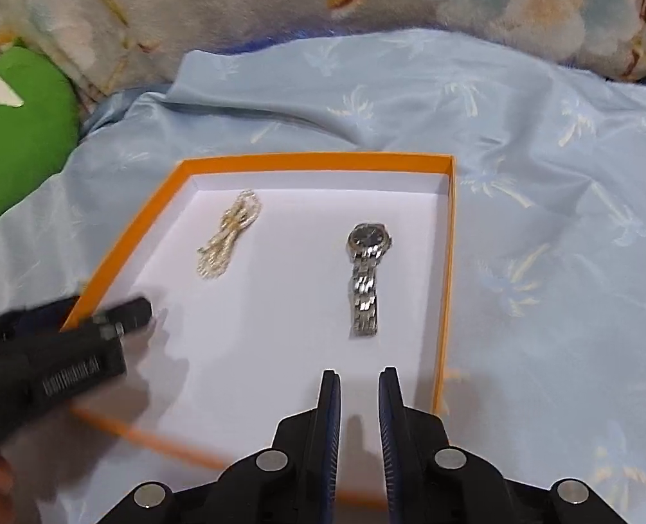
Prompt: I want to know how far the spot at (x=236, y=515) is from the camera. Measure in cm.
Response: Approximately 6.0 centimeters.

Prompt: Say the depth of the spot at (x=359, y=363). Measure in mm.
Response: Approximately 186 millimeters.

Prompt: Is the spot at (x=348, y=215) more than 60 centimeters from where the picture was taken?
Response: No.

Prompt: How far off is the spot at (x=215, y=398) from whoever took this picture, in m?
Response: Approximately 0.186 meters.

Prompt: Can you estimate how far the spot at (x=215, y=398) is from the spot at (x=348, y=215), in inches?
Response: Approximately 5.6 inches.

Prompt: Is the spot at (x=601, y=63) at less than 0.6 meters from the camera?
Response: Yes.

